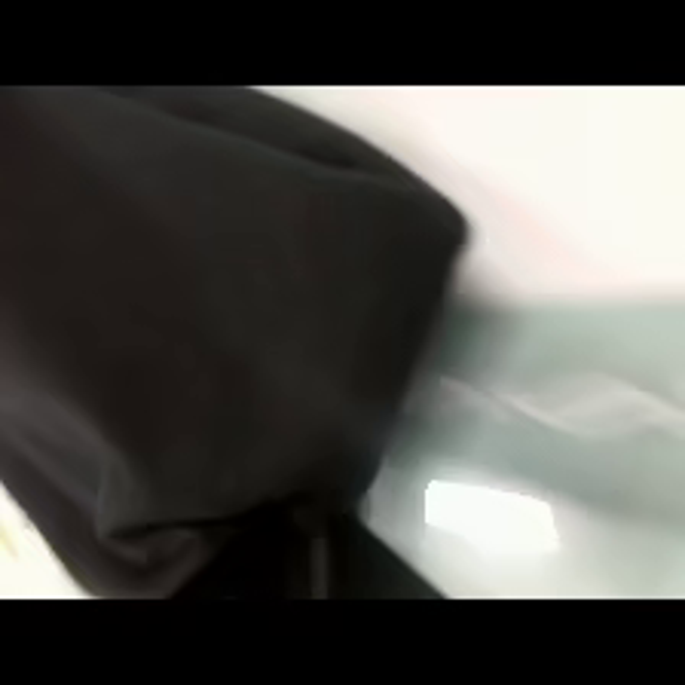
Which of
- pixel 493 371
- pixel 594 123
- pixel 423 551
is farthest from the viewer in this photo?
pixel 423 551

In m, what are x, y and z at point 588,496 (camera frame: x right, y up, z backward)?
(0.056, -0.022, -0.134)

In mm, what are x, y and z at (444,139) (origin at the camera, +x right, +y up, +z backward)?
(26, 43, -123)

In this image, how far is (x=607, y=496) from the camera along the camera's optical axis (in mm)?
131

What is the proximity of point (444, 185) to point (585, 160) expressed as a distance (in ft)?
0.09

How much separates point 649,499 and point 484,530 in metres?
0.04

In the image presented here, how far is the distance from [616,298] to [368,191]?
0.05 meters

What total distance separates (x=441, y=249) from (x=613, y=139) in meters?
0.04

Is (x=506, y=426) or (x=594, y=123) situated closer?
(x=594, y=123)

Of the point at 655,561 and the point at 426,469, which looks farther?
the point at 426,469

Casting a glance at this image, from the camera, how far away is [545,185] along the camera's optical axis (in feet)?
0.37

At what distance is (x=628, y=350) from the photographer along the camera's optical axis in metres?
0.12

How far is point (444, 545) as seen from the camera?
0.551 feet

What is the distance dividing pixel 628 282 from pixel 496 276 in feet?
0.08

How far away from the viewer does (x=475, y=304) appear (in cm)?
13.4

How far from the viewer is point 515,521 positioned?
0.15 m

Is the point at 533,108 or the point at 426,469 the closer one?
the point at 533,108

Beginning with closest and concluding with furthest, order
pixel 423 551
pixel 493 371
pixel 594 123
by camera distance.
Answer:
1. pixel 594 123
2. pixel 493 371
3. pixel 423 551

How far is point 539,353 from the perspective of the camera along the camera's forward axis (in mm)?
129

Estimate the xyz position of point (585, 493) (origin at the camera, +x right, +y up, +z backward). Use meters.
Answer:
(0.055, -0.021, -0.134)

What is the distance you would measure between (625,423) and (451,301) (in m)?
0.04

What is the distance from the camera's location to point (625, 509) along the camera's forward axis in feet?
0.42

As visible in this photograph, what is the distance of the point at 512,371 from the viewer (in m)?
0.14
